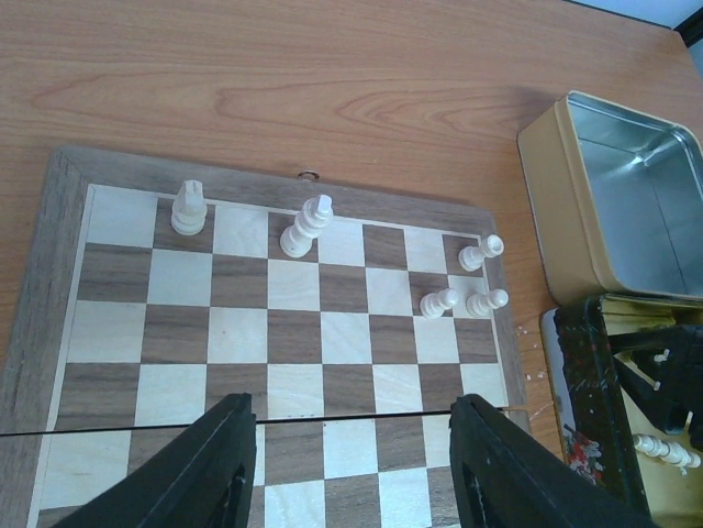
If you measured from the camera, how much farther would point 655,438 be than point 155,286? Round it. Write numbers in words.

eleven centimetres

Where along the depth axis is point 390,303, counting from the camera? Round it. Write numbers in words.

twenty-seven centimetres

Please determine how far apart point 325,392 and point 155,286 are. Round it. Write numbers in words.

ten centimetres

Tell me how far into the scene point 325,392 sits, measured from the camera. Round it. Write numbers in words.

twenty-three centimetres

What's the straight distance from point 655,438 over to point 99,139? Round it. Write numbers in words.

forty-five centimetres

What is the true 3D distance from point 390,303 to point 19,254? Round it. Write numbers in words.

twenty centimetres

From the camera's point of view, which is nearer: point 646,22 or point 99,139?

point 99,139

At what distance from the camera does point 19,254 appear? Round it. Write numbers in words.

twenty-two centimetres

